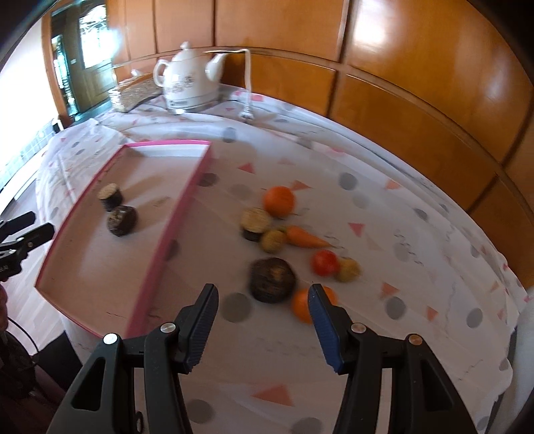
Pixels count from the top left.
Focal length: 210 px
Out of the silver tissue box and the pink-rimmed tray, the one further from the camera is the silver tissue box.
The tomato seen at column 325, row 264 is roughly 0.03 m across.
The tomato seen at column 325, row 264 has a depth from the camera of 0.21 m.
